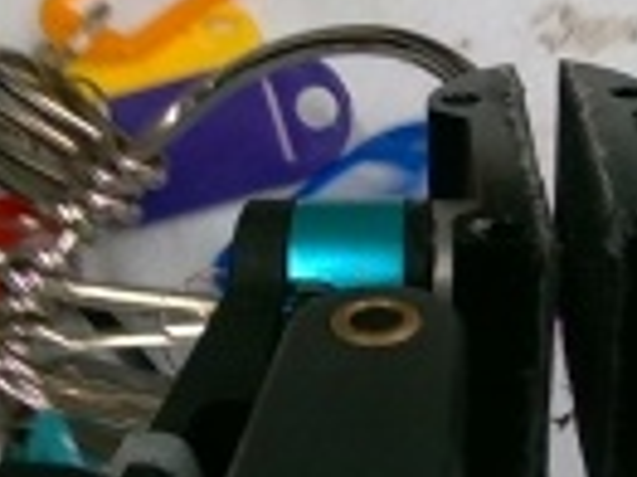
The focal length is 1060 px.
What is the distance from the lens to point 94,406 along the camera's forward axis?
0.144 metres

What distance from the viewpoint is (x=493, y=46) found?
0.198 m

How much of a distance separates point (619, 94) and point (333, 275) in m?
0.037

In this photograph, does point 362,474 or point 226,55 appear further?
point 226,55

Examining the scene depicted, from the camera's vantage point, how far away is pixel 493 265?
8.4 centimetres

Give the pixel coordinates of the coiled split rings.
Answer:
(31, 167)

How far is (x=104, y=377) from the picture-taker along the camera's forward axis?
14.8 centimetres

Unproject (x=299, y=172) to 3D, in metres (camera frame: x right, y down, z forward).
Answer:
(-0.003, -0.011, 0.179)

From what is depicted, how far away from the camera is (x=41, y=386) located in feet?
0.482

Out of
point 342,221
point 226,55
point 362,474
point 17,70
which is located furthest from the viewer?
point 226,55

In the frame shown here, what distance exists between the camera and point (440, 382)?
6.7 centimetres

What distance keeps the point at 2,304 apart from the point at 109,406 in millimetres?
25

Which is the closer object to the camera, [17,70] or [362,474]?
[362,474]

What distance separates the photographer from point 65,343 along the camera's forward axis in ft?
0.501

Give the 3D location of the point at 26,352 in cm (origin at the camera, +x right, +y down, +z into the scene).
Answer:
(-3.9, 1.6, 15.1)

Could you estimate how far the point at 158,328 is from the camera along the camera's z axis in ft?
0.507

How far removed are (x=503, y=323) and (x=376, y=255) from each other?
0.039 feet

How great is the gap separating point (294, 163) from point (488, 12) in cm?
5.5
